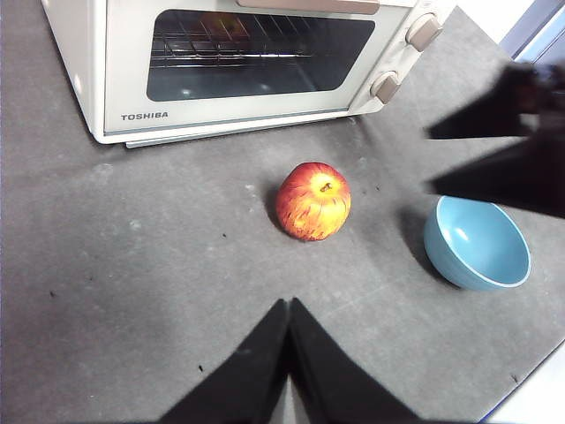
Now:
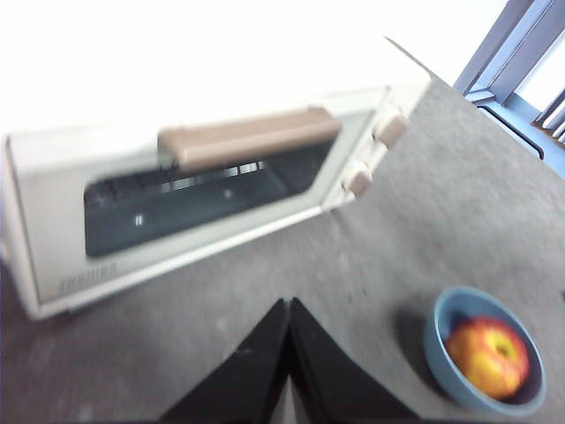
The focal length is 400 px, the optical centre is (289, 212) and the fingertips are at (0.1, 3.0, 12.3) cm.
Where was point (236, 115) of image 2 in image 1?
out of view
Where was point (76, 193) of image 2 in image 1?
[148, 23]
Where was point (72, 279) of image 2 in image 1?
[132, 116]
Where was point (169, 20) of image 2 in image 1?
out of view
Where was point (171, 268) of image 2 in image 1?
[211, 133]
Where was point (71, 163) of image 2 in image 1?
out of view
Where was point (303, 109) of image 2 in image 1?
out of view
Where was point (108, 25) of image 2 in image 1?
out of view
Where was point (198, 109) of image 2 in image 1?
out of view
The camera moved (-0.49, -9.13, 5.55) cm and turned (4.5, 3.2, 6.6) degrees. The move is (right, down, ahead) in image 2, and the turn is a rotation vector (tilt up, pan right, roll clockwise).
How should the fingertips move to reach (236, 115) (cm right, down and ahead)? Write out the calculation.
Same point in image 1: out of view, so can't triangulate
Depth by eye ~ 26.2 cm
Right of the camera = (x - centre x) * depth / focal length = (236 - 289) * 26.2 / 400 = -3.5 cm
Down from the camera = (y - centre y) * depth / focal length = (115 - 212) * 26.2 / 400 = -6.4 cm
From the fingertips = (right, down, depth) - fingertips = (-3.5, -6.4, 26.2) - (0.1, 3.0, 12.3) = (-3.6, -9.4, 13.9) cm
Between the fingers? no
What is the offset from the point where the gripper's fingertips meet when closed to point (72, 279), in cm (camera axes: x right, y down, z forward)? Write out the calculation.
Same point in image 1: (132, 116)
Lens distortion: small
With the camera's turn undone = (132, 116) rotated by (-4.5, -3.2, -6.6) degrees = (100, 167)
Shift in y = 167 - 279 = -112 px
Pixels from centre = 167 - 212 = -45 px
Depth = (focal length * move down - pixels from centre * move ahead) / shift = (400 * (-9.13) - (-45) * 5.55) / (-112) = (-3652 - (-249.75)) / (-112) = -3402.25 / (-112) = 30.4 cm
Right of the camera ~ -16.3 cm
Down from the camera ~ 5.1 cm
From the fingertips = (right, down, depth) - fingertips = (-16.3, 5.1, 30.4) - (0.1, 3.0, 12.3) = (-16.4, 2.1, 18.1) cm
Between the fingers? no
